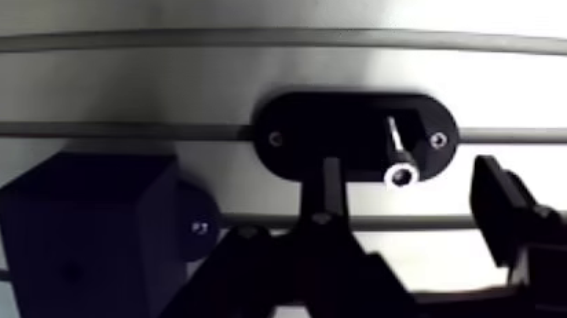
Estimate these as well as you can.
Relative to the camera, the surface at (329, 54) sits at a depth of 26.2 cm.
Relative to the camera, the surface at (454, 125) sits at a depth of 25.7 cm.
Relative to the camera, the surface at (66, 128) sits at a depth of 29.0 cm.
Relative to the camera, the black oval plate at (315, 130) sits at a depth of 25.6 cm.
Relative to the camera, the surface at (200, 68) sits at a depth of 26.8 cm.
Relative to the camera, the surface at (138, 167) sits at a depth of 26.1 cm.
